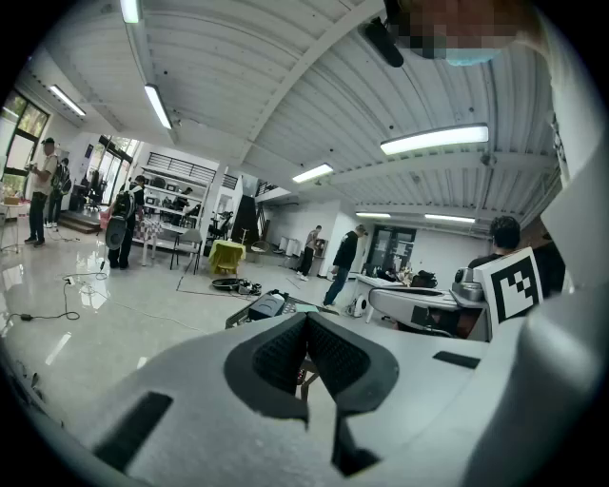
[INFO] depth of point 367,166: 238 cm
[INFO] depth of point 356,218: 485 cm
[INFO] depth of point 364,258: 540 cm
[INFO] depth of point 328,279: 450 cm
